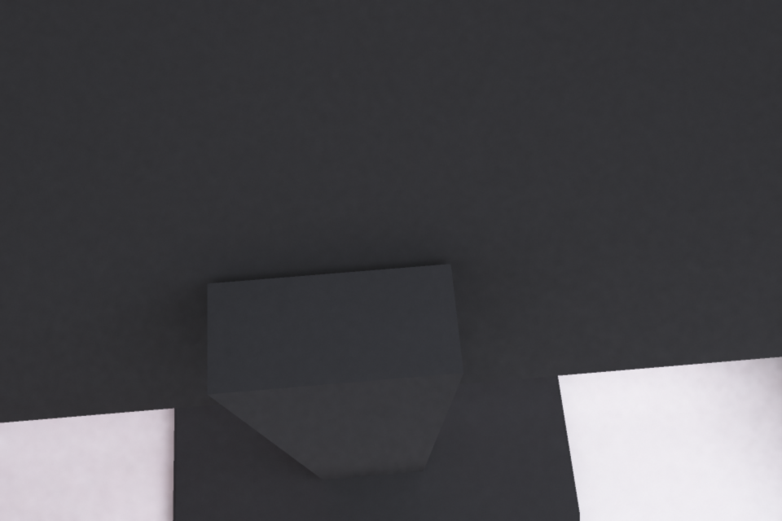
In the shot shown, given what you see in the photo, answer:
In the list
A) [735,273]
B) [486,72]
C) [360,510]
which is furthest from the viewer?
[360,510]

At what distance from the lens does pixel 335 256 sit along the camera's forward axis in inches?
6.52

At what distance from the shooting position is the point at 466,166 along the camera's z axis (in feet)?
0.425

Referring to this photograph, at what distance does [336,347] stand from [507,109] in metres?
0.073

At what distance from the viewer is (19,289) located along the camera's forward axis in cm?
16.8

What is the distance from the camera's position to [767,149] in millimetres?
133

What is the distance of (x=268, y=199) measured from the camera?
0.444ft

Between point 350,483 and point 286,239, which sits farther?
point 350,483

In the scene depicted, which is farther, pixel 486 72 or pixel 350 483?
pixel 350 483

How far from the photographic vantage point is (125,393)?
0.932ft

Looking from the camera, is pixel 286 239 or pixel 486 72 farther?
pixel 286 239

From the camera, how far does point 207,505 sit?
41.2 centimetres

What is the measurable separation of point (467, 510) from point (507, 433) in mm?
47

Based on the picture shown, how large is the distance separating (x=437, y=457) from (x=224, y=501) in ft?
0.389

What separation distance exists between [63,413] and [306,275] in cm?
18.8

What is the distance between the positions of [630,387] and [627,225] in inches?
11.97

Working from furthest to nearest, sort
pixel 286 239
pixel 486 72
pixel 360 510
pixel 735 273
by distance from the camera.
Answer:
1. pixel 360 510
2. pixel 735 273
3. pixel 286 239
4. pixel 486 72

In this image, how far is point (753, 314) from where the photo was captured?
249 mm

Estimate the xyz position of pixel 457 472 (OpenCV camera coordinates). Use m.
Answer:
(0.036, 0.116, 0.417)

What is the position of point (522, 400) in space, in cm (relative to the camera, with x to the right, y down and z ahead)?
(7.4, 8.0, 43.0)

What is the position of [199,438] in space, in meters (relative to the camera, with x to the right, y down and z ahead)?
(-0.107, 0.099, 0.424)

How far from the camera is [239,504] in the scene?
0.412m

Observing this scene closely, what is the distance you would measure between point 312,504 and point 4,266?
291 mm
